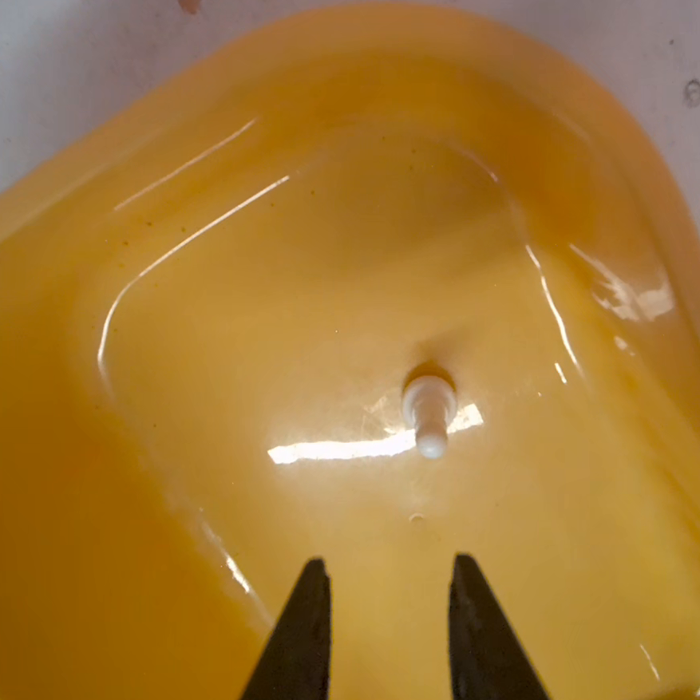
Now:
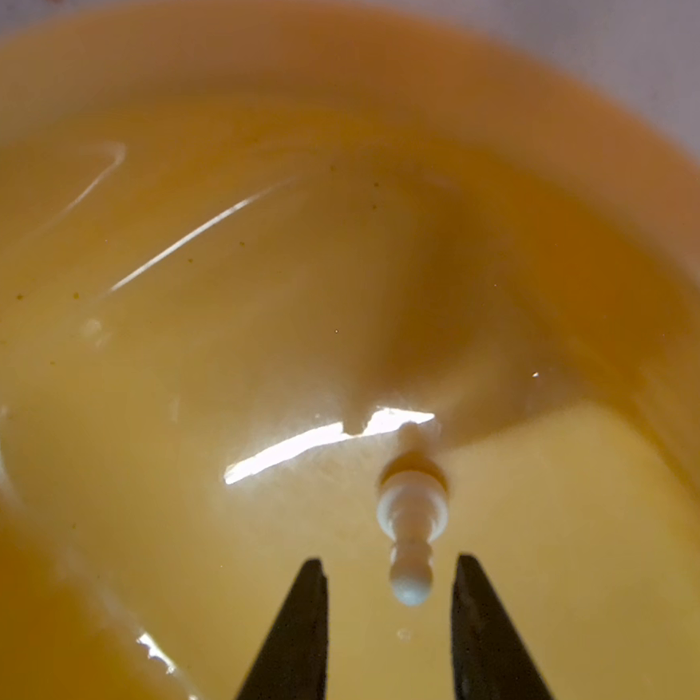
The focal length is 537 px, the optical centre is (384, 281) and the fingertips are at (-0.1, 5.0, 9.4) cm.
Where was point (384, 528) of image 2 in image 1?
[408, 416]
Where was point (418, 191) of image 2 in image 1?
[444, 155]
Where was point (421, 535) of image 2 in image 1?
[436, 420]
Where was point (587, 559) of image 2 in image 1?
[561, 449]
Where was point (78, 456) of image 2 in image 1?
[166, 363]
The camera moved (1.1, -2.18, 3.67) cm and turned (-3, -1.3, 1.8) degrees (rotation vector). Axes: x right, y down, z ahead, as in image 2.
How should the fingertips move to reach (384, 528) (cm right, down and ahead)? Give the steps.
Match in image 1: (408, 416)
Lens distortion: small
Without the rotation = (408, 416) rotated by (3, 1.3, -1.8) degrees = (424, 386)
Disparity in y = 386 - 528 = -142 px
Pixels from centre = 386 - 281 = 105 px
Depth = (focal length * move down - pixels from centre * move ahead) / disparity = (537 * (-2.18) - 105 * 3.67) / (-142) = (-1170.66 - 385.35) / (-142) = -1556.01 / (-142) = 11.0 cm
Right of the camera ~ 0.0 cm
Down from the camera ~ 4.8 cm
Offset = (right, down, depth) - fingertips = (0.0, 4.8, 11.0) - (-0.1, 5.0, 9.4) = (0.1, -0.2, 1.6) cm
Would the fingertips close on that exact spot? no
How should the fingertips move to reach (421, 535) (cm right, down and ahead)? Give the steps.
Match in image 1: (436, 420)
Lens distortion: small
Without the rotation = (436, 420) rotated by (3, 1.3, -1.8) degrees = (451, 389)
Disparity in y = 389 - 535 = -146 px
Pixels from centre = 389 - 281 = 108 px
Depth = (focal length * move down - pixels from centre * move ahead) / disparity = (537 * (-2.18) - 108 * 3.67) / (-146) = (-1170.66 - 396.36) / (-146) = -1567.02 / (-146) = 10.7 cm
Right of the camera ~ 0.7 cm
Down from the camera ~ 4.8 cm
Offset = (right, down, depth) - fingertips = (0.7, 4.8, 10.7) - (-0.1, 5.0, 9.4) = (0.8, -0.2, 1.3) cm
Would the fingertips close on that exact spot? maybe
